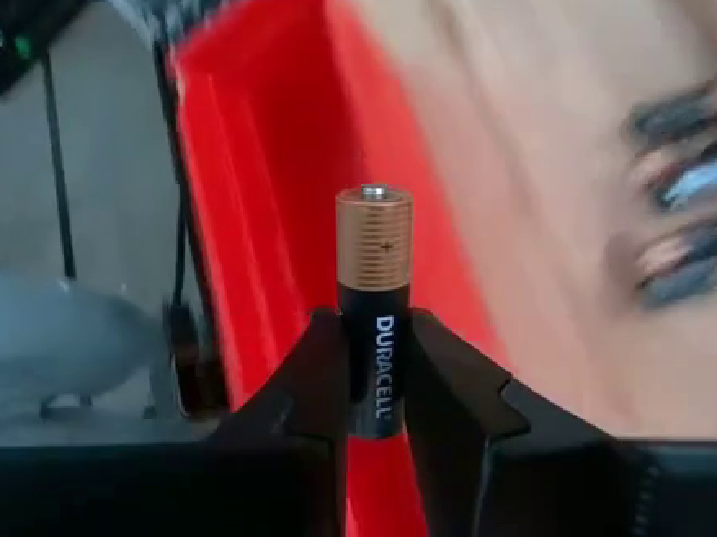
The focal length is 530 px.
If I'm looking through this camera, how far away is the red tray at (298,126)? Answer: Somewhere near 0.348 metres.
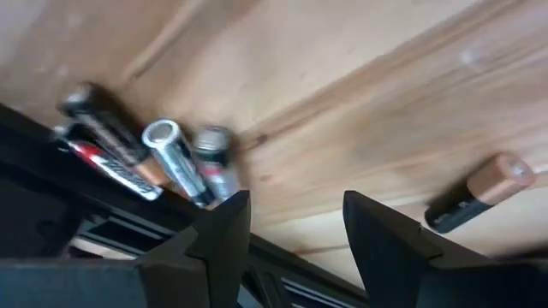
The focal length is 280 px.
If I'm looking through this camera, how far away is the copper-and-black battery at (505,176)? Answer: Somewhere near 0.107 metres.
